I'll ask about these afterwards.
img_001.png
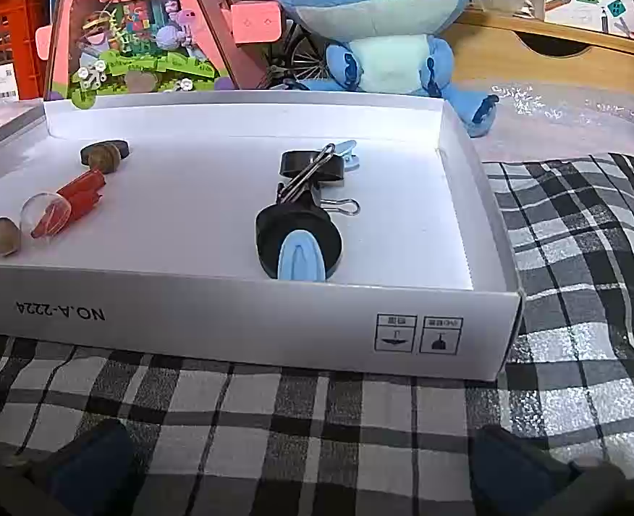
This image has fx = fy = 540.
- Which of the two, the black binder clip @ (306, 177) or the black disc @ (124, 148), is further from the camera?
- My answer is the black disc.
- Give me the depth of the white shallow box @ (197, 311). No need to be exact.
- It's about 17cm away.
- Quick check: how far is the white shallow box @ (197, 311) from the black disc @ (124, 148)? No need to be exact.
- It comes to 21cm.
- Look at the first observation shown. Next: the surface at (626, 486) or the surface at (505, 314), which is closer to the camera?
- It looks like the surface at (626, 486) is nearer.
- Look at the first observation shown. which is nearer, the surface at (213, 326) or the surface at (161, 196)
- The surface at (213, 326), I think.
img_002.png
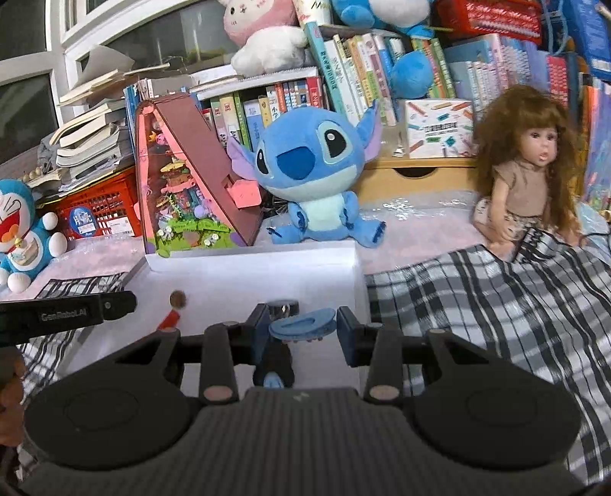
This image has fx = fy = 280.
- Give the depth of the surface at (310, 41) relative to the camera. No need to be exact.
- It's about 39cm away.
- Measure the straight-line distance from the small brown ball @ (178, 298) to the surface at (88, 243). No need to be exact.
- approx 38cm
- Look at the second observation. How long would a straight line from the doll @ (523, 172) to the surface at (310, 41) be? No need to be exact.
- Just about 39cm.
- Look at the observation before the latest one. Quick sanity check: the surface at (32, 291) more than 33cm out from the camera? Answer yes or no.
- no
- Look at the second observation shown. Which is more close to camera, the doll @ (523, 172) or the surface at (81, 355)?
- The surface at (81, 355), I think.
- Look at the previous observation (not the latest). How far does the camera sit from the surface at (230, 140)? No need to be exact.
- It's about 35cm away.
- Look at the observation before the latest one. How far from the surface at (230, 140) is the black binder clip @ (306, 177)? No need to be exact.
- They're about 11cm apart.
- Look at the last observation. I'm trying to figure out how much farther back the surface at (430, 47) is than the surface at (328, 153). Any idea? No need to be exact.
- By about 5cm.
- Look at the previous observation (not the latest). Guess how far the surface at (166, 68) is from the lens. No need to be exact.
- 40cm.
